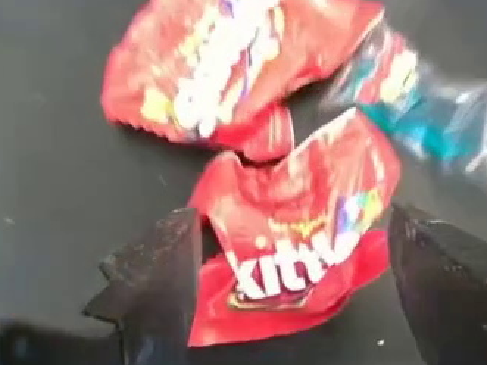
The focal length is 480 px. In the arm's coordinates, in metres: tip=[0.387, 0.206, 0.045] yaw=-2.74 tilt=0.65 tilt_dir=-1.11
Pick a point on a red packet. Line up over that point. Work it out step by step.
Red packet: pixel (287, 250)
Spot straight below the gripper: (288, 244)
Error right in the picture ≈ -0.001 m
Error up in the picture ≈ -0.002 m
Picture right, in the arm's axes = (cos(yaw), sin(yaw)) = (cos(-2.74), sin(-2.74)) = (-0.920, -0.391)
Picture up, in the arm's axes = (-sin(yaw), cos(yaw)) = (0.391, -0.920)
Move = error right × picture right + error up × picture up = -0.001 × (-0.920, -0.391) + (-0.002) × (0.391, -0.920) = (0.000, 0.002) m
New position = tip + move = (0.387, 0.206) + (0.000, 0.002) = (0.387, 0.208) m
Length of the move = √(0.000² + 0.002²) = 0.002 m
Already lined up (within 0.02 m)? 0.002 < 0.02, so yes
